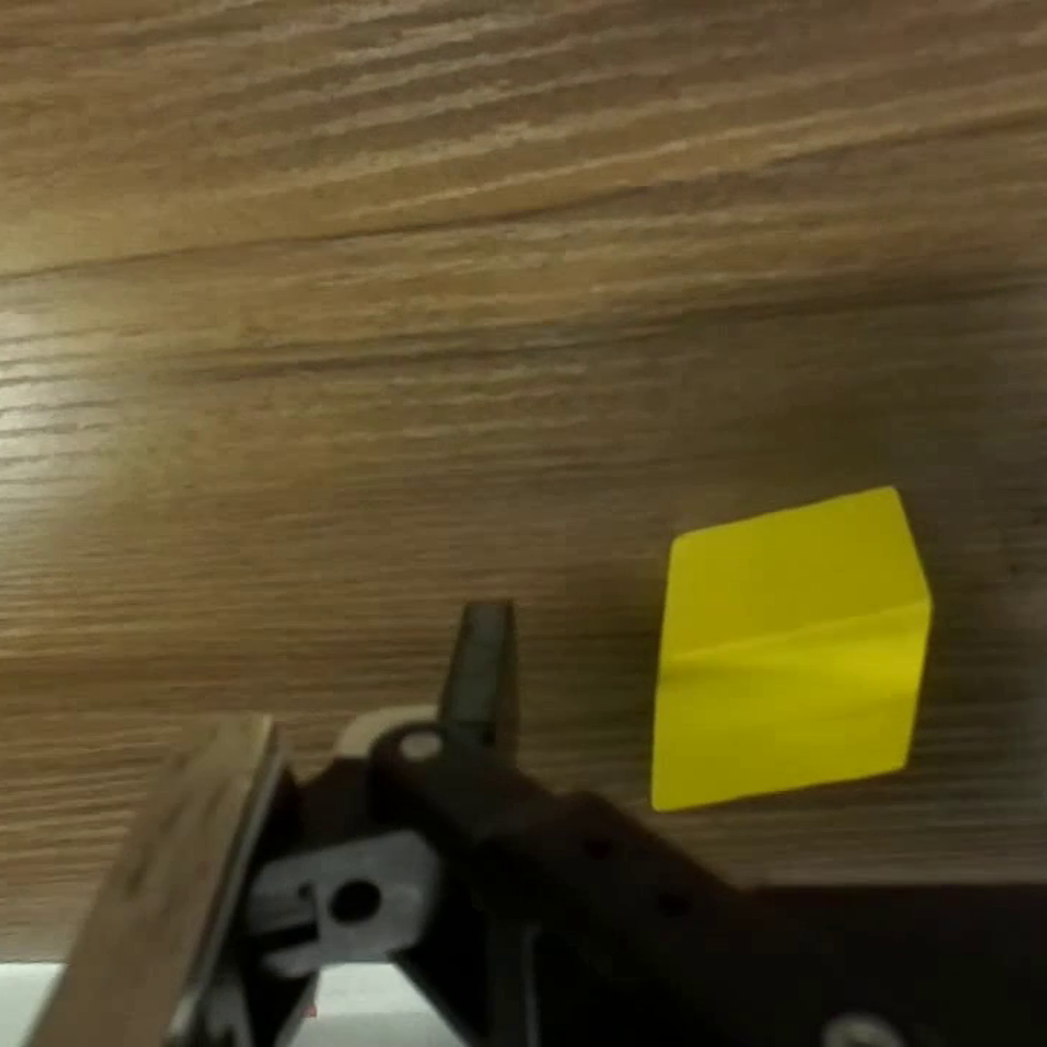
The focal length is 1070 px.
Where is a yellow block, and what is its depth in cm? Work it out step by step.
Position in the image: (796, 594)
Endpoints: (658, 670), (928, 623)
Apparent size = √((928 - 658)² + (670 - 623)²) = 274 px
Physical size ≈ 4.7 cm
Depth = focal length · physical size / apparent size = 1070 · 4.7 / 274 = 18.4 cm
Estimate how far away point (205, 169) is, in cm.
19.0
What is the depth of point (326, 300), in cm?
19.9
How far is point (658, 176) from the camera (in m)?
0.182
